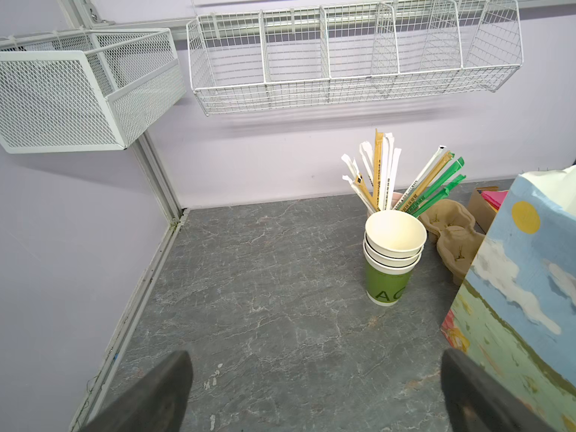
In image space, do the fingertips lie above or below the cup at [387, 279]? The fingertips appear below the cup at [387, 279] in the image.
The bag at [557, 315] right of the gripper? Yes
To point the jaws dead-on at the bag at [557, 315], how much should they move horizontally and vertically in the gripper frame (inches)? In the gripper's frame, pointing the fingers straight at the bag at [557, 315] calls for a shift of 8.8 inches to the right and 3.3 inches down.
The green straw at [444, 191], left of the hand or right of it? My answer: right.
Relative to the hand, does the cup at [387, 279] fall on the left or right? Right, no doubt.
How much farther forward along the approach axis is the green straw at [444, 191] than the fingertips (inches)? Roughly 11.6 inches.
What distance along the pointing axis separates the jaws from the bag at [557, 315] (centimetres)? 10.4 centimetres in the pointing direction.
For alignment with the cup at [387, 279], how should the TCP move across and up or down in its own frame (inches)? Shift 4.8 inches to the right and 6.4 inches down.
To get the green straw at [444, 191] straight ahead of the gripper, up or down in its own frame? It's down.
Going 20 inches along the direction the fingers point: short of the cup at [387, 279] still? No
